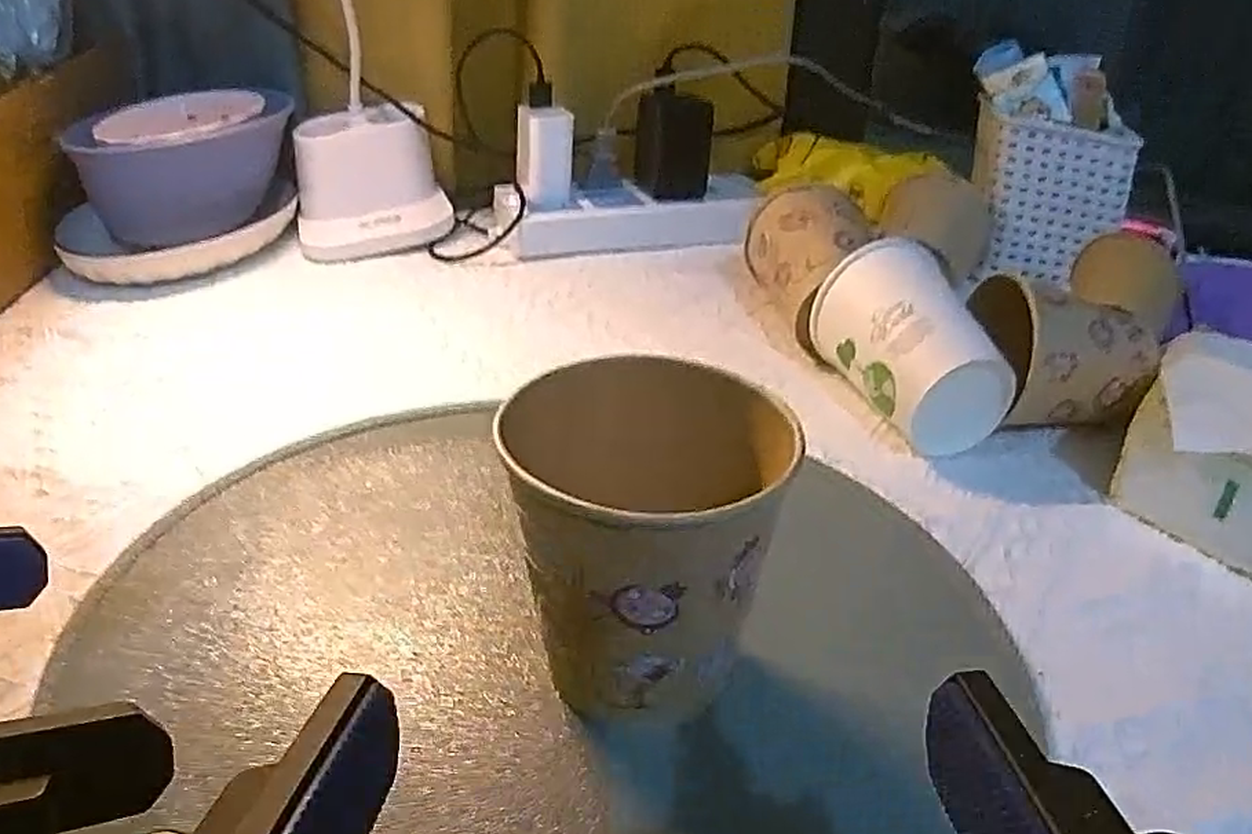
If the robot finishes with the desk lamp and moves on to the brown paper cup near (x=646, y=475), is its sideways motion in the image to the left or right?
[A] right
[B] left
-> [A]
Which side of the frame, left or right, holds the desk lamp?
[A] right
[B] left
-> [B]
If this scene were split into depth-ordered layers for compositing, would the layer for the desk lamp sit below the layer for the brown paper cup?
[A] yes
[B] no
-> [A]
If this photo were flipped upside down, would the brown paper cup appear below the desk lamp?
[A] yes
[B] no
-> [B]
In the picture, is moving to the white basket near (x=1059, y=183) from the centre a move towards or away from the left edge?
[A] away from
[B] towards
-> [A]
